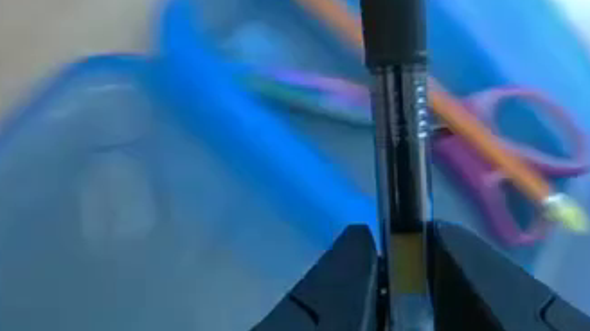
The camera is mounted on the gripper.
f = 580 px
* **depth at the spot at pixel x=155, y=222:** 7.6 inches
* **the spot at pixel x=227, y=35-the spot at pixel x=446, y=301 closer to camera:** the spot at pixel x=446, y=301
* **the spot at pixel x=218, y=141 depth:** 7.8 inches
